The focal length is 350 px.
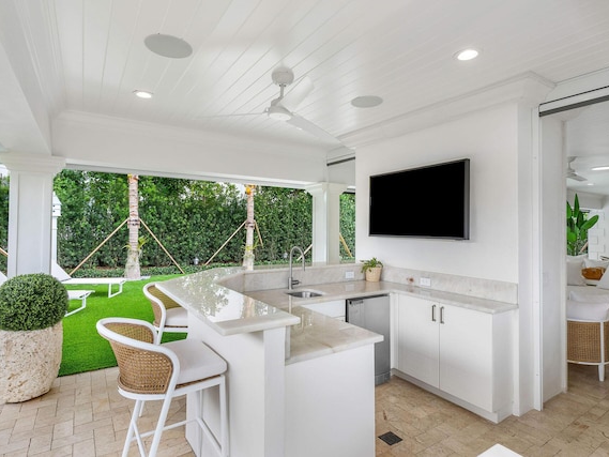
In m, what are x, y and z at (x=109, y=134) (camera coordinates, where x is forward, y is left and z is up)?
(3.82, 2.14, 1.03)

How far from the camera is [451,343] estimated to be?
9.20 ft

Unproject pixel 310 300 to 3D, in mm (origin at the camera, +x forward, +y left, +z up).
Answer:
(2906, -53, -599)

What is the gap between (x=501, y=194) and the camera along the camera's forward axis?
2822mm

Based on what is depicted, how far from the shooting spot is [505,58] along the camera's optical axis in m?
2.29

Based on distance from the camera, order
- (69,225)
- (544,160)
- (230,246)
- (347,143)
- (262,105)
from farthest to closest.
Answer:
(230,246), (69,225), (347,143), (262,105), (544,160)

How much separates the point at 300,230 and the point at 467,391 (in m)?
7.71

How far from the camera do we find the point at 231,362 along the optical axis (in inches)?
67.8

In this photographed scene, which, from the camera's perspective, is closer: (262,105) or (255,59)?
(255,59)

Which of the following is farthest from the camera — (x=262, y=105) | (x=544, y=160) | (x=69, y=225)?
(x=69, y=225)

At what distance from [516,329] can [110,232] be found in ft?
28.5

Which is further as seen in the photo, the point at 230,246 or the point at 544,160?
the point at 230,246

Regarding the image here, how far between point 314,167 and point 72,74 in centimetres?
331

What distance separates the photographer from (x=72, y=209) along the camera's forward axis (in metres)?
8.19

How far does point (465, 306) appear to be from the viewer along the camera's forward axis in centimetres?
272

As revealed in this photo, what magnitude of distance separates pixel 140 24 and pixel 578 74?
294 centimetres

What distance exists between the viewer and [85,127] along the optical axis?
12.1ft

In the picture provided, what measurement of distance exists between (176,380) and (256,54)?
1.98m

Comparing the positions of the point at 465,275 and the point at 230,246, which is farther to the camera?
the point at 230,246

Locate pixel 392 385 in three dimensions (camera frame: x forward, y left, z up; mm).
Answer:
(3147, -793, -1423)

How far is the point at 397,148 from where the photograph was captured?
12.3 ft

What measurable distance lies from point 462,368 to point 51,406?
3.27m

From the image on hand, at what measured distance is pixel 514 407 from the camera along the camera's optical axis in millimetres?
2677
